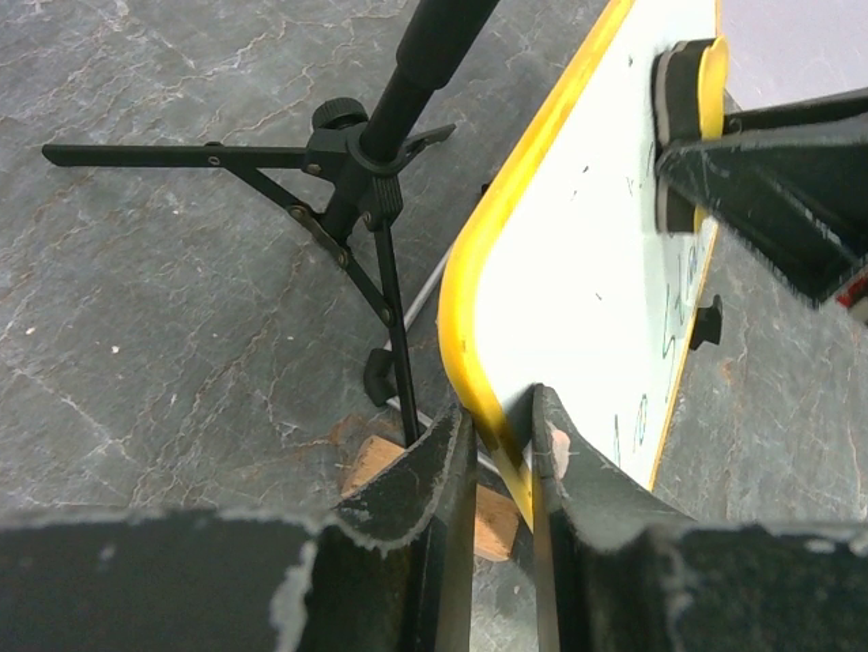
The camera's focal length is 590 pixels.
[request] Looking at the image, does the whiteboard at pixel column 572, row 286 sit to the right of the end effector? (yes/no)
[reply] Yes
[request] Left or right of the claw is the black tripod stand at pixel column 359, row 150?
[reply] That's left.
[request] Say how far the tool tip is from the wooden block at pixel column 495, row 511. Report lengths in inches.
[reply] roughly 4.8 inches
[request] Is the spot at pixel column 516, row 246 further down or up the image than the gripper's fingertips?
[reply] The spot at pixel column 516, row 246 is further up in the image.
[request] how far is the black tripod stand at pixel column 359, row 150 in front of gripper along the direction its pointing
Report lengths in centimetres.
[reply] 10.6 centimetres.
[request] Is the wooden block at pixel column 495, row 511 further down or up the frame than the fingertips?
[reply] The wooden block at pixel column 495, row 511 is further down in the frame.
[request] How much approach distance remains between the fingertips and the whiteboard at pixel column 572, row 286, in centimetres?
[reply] About 2.5 centimetres.
